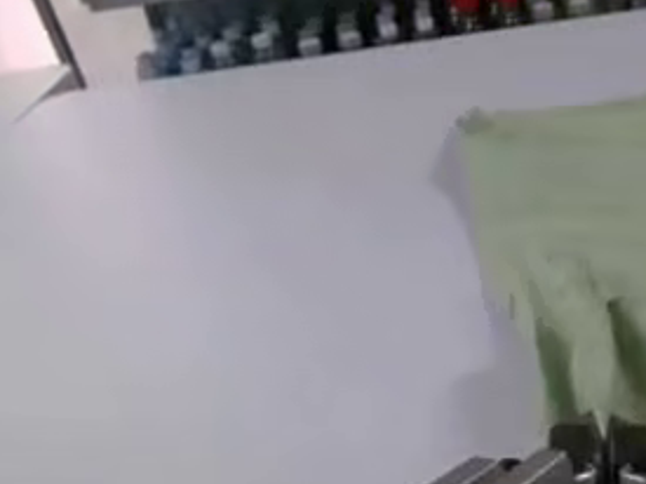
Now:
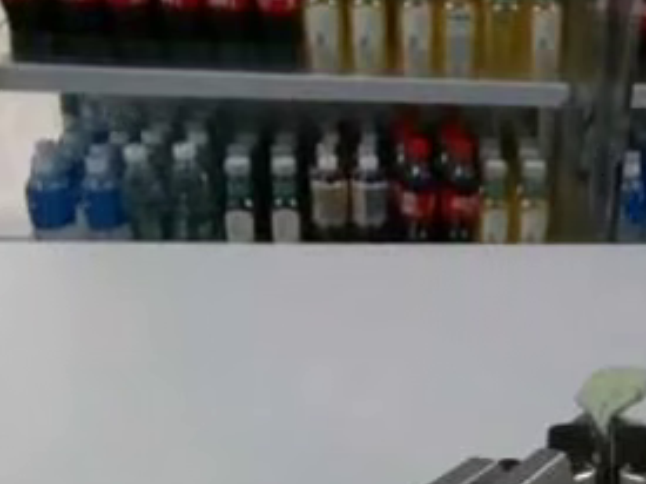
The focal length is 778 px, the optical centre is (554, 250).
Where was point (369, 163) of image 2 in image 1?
[426, 24]
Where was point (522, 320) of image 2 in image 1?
[540, 73]
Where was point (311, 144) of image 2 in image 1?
[370, 17]
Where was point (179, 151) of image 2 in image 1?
[257, 41]
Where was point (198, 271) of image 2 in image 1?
[283, 79]
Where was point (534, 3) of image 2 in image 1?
out of view
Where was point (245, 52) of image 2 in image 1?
out of view
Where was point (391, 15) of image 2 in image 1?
out of view
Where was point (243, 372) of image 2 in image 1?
[326, 129]
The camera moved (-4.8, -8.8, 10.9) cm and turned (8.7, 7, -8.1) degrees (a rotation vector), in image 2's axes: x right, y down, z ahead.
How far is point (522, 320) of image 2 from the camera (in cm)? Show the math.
In image 1: (540, 73)
Lens distortion: small
With the camera's turn undone = (540, 73) rotated by (-8.7, -7, 8.1) degrees = (462, 186)
Parallax in y = 186 − 320 = -134 px
Pixels from centre = 186 − 250 = -64 px
Depth = (focal length × move down − pixels from centre × move ahead) ÷ parallax = (778 × (-8.8) − (-64) × 10.9) ÷ (-134) = (-6846.4 − (-697.6)) ÷ (-134) = -6148.8 ÷ (-134) = 45.9 cm
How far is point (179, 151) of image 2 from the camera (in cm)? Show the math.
In image 1: (257, 41)
Lens distortion: small
With the camera's turn undone = (257, 41) rotated by (-8.7, -7, 8.1) degrees = (180, 109)
Parallax in y = 109 − 151 = -42 px
Pixels from centre = 109 − 250 = -141 px
Depth = (focal length × move down − pixels from centre × move ahead) ÷ parallax = (778 × (-8.8) − (-141) × 10.9) ÷ (-42) = (-6846.4 − (-1536.9)) ÷ (-42) = -5309.5 ÷ (-42) = 126.4 cm
